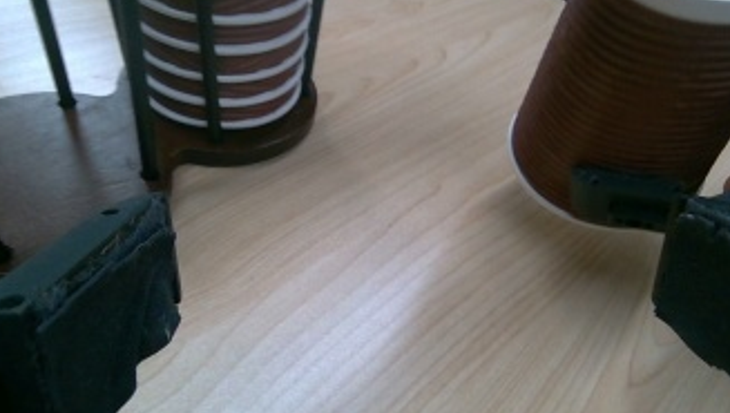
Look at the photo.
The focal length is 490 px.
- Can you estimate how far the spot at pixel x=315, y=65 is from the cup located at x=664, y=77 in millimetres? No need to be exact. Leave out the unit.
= 218
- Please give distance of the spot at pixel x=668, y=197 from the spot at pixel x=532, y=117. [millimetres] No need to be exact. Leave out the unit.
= 62
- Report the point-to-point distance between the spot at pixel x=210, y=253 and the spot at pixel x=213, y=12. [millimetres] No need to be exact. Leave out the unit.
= 100
